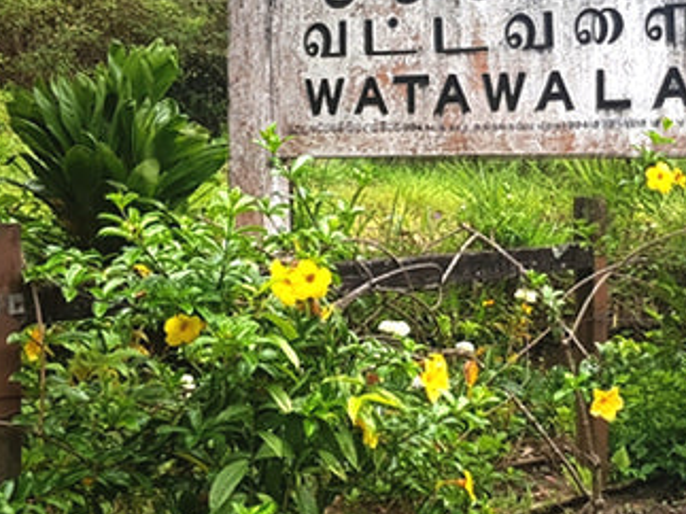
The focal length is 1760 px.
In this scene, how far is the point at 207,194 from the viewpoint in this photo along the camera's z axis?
4.22m

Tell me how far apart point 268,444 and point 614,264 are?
2.53 m

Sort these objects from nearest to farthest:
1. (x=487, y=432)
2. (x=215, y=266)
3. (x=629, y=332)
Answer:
(x=215, y=266) → (x=487, y=432) → (x=629, y=332)

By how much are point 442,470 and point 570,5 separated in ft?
8.24

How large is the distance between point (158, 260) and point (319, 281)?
333 millimetres

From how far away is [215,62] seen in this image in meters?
19.6

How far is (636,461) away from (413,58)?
1788mm

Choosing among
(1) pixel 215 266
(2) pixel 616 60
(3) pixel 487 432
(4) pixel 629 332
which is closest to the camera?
(1) pixel 215 266

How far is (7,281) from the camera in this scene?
12.3 ft

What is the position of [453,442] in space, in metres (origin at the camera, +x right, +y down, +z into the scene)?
(0.28, 0.46, 4.41)

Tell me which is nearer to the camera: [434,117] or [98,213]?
[98,213]

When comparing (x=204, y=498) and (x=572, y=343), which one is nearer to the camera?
(x=204, y=498)

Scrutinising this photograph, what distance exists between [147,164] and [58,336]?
18.7 inches

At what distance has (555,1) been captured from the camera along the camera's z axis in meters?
6.45

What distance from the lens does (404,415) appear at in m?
3.99

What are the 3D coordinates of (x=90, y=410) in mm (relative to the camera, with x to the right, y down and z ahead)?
(-526, 324, 3847)

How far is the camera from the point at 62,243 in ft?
13.7

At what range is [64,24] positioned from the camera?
18.8 m

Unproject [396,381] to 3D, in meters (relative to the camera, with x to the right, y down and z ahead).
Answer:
(0.13, 0.29, 4.15)

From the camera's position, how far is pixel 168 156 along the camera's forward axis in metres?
4.12

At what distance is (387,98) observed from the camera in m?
6.86

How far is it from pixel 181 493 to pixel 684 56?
2.97 m
